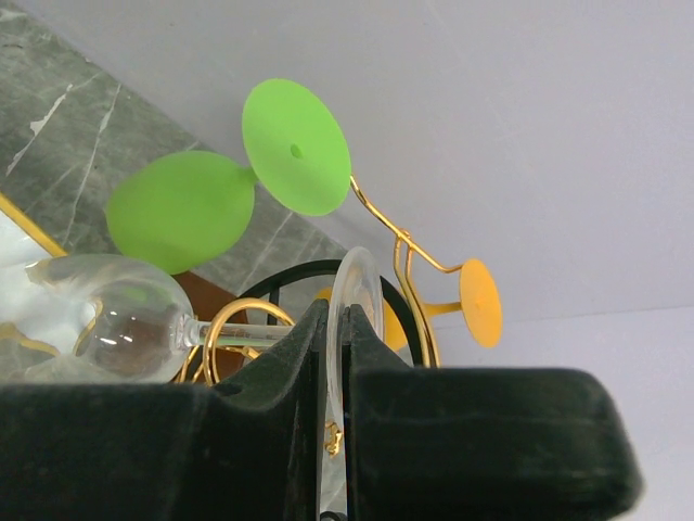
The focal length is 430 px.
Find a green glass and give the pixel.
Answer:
(294, 147)

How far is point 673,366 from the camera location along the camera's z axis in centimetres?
53.4

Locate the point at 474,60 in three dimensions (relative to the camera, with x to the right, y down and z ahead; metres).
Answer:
(0.096, -0.158, 0.340)

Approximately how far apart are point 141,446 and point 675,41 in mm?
393

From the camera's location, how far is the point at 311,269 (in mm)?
352

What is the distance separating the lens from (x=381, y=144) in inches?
17.54

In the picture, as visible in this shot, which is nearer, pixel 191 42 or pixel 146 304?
pixel 146 304

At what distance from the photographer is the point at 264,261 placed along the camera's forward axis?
1.719 feet

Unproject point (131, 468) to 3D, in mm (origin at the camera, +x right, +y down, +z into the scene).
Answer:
(-15, 15, 29)

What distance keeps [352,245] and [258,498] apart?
60.4 cm

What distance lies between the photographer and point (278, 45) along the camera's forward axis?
0.36 metres

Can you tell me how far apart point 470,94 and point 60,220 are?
0.37 metres

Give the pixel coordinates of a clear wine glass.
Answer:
[356, 284]

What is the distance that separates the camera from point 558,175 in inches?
16.94

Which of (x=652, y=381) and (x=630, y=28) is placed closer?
(x=630, y=28)

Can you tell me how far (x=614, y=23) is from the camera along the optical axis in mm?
293

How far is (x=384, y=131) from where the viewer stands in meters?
0.43

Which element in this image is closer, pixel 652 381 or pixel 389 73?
pixel 389 73

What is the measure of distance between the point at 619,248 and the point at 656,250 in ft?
0.13
